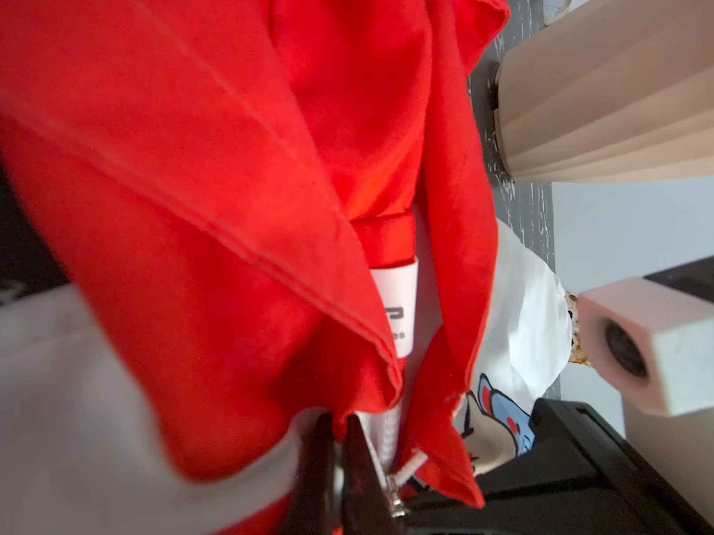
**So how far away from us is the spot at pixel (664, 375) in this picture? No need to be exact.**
8cm from the camera.

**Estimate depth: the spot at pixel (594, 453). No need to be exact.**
That's 13cm.

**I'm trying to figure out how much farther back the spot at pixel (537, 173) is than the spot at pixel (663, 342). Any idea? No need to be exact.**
Depth difference is 17cm.

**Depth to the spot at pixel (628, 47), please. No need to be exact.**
Around 18cm.

